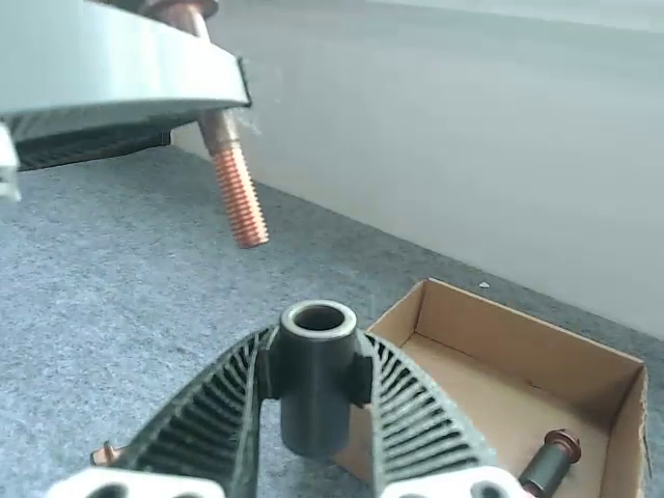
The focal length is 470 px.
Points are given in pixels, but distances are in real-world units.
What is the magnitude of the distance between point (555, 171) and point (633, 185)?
0.062m

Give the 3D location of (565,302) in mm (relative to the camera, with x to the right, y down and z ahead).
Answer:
(215, 51, 455)

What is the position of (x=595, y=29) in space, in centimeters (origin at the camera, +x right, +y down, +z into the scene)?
(19.7, -17.3, 36.8)

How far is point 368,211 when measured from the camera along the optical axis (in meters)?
0.562

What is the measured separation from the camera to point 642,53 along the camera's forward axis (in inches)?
14.05

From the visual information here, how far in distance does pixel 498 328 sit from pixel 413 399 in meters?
0.263

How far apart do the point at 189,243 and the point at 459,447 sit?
1.420 ft

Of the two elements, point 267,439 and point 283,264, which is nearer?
point 267,439

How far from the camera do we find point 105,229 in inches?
18.89

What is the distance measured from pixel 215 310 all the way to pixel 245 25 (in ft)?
1.278

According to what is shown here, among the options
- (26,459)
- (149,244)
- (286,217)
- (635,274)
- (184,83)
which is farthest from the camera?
(286,217)

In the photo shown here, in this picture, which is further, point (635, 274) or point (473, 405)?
point (635, 274)

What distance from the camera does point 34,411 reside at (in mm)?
270

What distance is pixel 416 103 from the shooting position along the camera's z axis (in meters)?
0.482

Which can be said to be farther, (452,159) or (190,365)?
(452,159)

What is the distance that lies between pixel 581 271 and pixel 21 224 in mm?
546

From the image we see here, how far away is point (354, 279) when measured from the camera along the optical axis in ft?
1.470

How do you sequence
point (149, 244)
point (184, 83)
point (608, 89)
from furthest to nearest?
point (149, 244) → point (608, 89) → point (184, 83)

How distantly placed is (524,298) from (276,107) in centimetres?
37.5

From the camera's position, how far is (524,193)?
447mm

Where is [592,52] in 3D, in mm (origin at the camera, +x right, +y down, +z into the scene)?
(200, -158, 377)

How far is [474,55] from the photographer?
43.2 cm

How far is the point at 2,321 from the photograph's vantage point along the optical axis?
33.6cm
